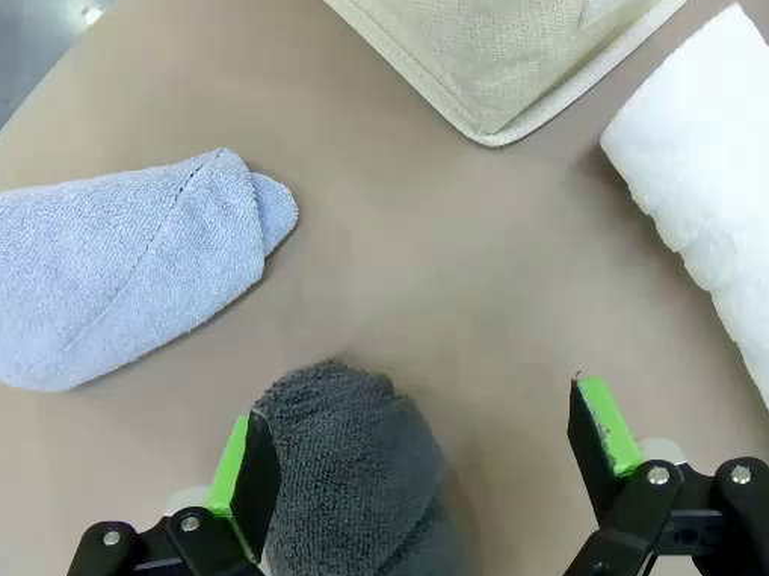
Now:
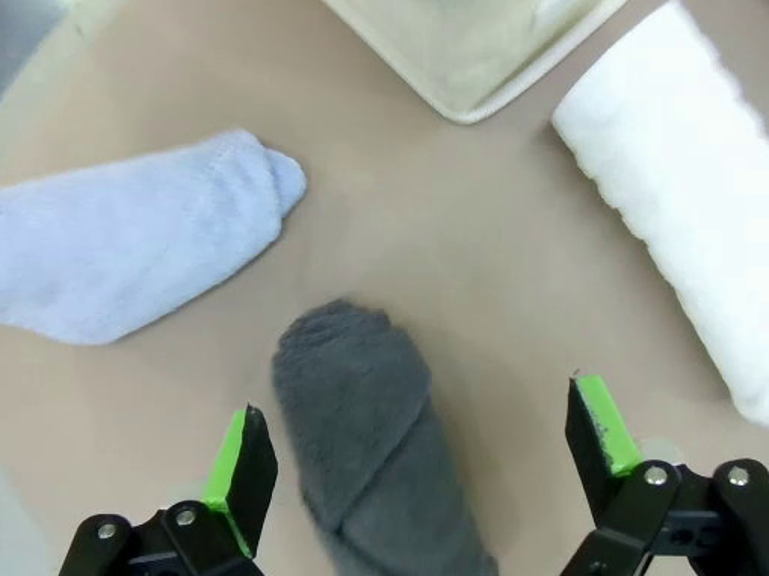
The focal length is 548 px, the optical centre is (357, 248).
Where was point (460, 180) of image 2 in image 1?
[484, 217]
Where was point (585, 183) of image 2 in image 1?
[637, 222]
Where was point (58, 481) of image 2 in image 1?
[14, 535]
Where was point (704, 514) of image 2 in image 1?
on the gripper
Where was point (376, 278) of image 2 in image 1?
[379, 334]
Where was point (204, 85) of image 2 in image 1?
[188, 98]
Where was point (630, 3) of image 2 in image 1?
[683, 13]
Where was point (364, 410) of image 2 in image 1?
[354, 504]
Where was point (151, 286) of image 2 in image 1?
[107, 330]
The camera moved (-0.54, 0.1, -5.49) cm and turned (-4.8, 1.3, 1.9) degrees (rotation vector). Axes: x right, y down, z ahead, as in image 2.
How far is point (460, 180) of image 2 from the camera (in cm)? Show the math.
Same point in image 1: (484, 217)
Lens distortion: small
Corrected for the turn = (484, 217) rotated by (4.8, -1.3, -1.9) degrees = (470, 167)
Parallax in y = 167 - 180 = -13 px
Pixels from centre = 167 - 248 = -81 px
Depth = (focal length * move down - pixels from centre * move ahead) / parallax = (548 * 0.1 - (-81) * (-5.49)) / (-13) = (54.8 - 444.69) / (-13) = -389.89 / (-13) = 30.0 cm
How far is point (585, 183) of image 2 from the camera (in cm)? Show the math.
Same point in image 1: (637, 222)
Lens distortion: too large to triangulate
Estimated depth ~ 28.2 cm
